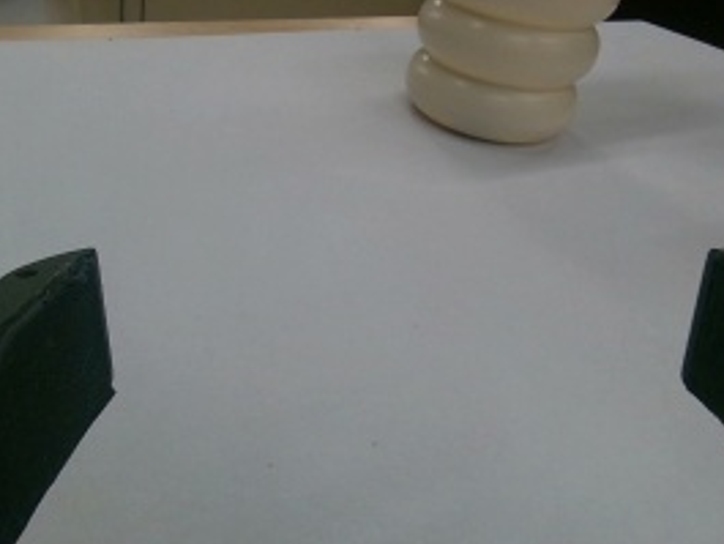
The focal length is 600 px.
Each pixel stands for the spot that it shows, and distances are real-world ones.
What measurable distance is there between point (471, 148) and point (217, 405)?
222 mm

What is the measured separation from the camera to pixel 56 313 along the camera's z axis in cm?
7.7

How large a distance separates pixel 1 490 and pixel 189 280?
0.480ft

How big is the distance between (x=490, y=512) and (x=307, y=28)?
1.500 ft

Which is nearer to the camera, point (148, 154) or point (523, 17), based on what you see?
point (148, 154)

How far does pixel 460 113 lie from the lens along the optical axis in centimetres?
33.3

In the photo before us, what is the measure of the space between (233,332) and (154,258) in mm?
48

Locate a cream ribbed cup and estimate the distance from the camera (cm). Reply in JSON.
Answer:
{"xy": [512, 39], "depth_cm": 30.6}

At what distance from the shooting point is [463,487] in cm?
16.2

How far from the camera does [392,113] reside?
1.175ft

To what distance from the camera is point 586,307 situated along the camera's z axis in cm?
23.5

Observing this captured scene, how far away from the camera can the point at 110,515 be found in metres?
0.14

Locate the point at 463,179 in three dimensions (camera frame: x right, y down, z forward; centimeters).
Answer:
(5.1, -4.7, 30.5)

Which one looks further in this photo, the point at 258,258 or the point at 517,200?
the point at 517,200

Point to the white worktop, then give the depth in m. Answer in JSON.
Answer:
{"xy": [274, 272], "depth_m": 0.220}

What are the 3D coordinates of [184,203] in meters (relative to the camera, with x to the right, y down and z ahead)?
(-0.075, -0.029, 0.246)

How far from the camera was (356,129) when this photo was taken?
0.33 meters

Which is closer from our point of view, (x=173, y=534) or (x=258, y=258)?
(x=173, y=534)

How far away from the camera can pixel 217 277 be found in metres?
0.21
